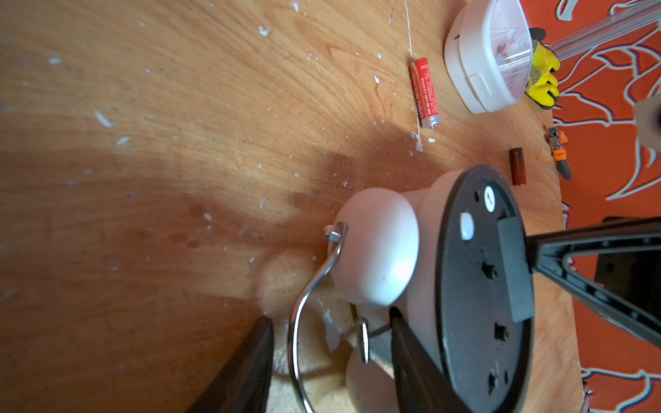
Q1. How far and in which direction is the red battery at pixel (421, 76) from the gripper's fingertips? Give it as x, y, z in cm using camera axes x right, y down, z forward.
A1. [6.6, -13.8, 8.1]

Q2. The small brown cylinder's position minus the fingertip position, in camera axes x right, y down, z forward, units of cm: what is it?
A2. [24.6, -9.3, 21.6]

